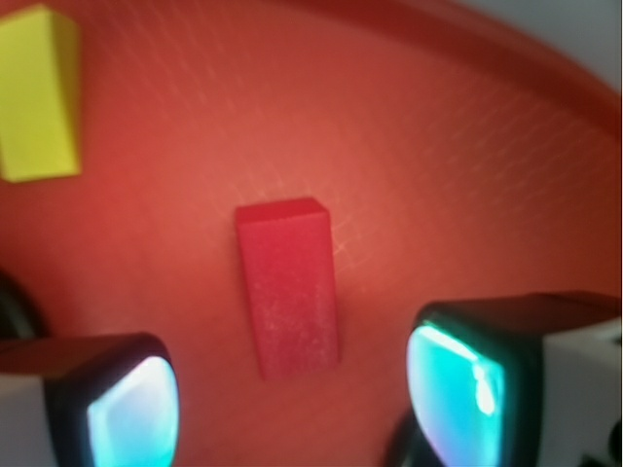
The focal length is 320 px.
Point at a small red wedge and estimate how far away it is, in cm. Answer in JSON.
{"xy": [287, 287], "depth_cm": 11.0}
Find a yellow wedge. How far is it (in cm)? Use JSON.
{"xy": [38, 91], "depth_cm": 10.6}
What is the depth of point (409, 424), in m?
0.125
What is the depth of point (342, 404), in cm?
12.4
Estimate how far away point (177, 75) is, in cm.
12.2
